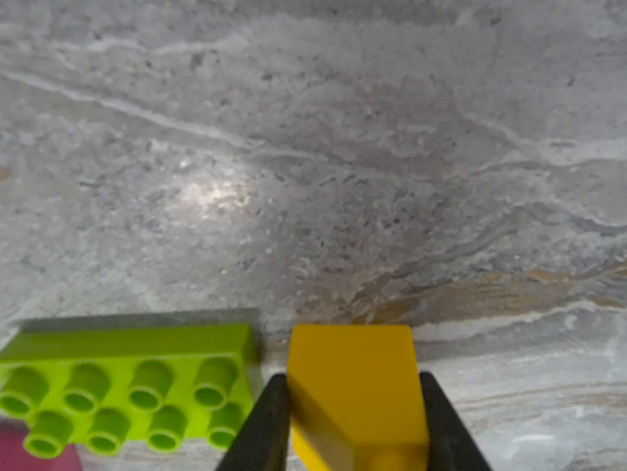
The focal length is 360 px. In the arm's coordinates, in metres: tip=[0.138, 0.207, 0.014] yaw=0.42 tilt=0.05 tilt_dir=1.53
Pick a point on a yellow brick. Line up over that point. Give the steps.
Yellow brick: at (352, 360)
Going straight down, the gripper lands at: (358, 395)
Offset right in the picture ≈ -0.002 m
Offset up in the picture ≈ 0.013 m
Picture right, in the arm's axes = (cos(yaw), sin(yaw)) = (cos(0.42), sin(0.42)) = (0.913, 0.408)
Picture up, in the arm's axes = (-sin(yaw), cos(yaw)) = (-0.408, 0.913)
Move = offset right × picture right + offset up × picture up = -0.002 × (0.913, 0.408) + 0.013 × (-0.408, 0.913) = (-0.007, 0.011) m
New position = tip + move = (0.138, 0.207) + (-0.007, 0.011) = (0.131, 0.218) m
Distance to move = √((-0.007)² + 0.011²) = 0.013 m
Already lined up (within 0.02 m)? 0.013 < 0.02, so yes
